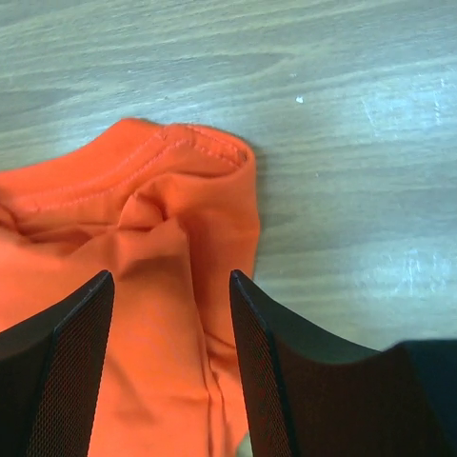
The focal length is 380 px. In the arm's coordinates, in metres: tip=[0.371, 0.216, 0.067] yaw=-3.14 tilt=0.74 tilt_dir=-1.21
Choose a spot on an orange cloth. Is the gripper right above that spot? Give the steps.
Orange cloth: pixel (150, 204)
Where the gripper would land: (187, 263)
Gap right in the image ≈ -0.018 m
Gap up in the image ≈ 0.027 m
Image right, in the arm's axes = (cos(yaw), sin(yaw)) = (cos(-3.14), sin(-3.14)) = (-1.000, -0.002)
Image up, in the arm's axes = (-sin(yaw), cos(yaw)) = (0.002, -1.000)
Move = gap right * image right + gap up * image up = -0.018 * (-1.000, -0.002) + 0.027 * (0.002, -1.000) = (0.018, -0.027) m
New position = tip + move = (0.371, 0.216) + (0.018, -0.027) = (0.389, 0.189) m
Distance to move = sqrt(0.018^2 + (-0.027)^2) = 0.032 m
Lined up (within 0.02 m)? 0.032 >= 0.02, so no
